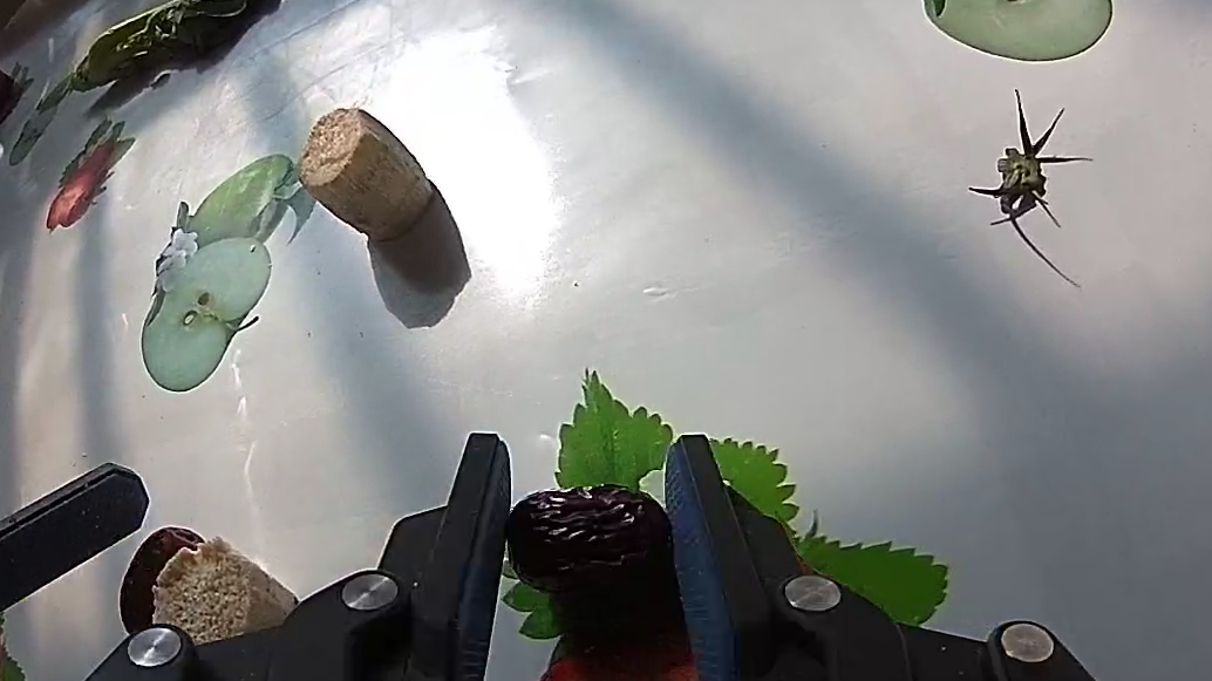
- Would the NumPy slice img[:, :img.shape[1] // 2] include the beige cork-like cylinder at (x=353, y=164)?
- yes
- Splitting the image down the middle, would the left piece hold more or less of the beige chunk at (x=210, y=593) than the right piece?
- more
